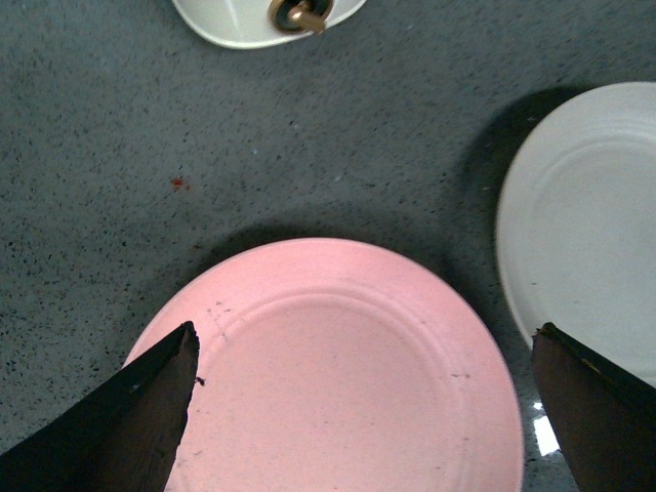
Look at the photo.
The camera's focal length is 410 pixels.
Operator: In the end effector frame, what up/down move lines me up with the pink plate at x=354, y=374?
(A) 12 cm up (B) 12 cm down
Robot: B
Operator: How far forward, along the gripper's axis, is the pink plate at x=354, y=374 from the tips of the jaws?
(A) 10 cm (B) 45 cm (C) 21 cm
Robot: A
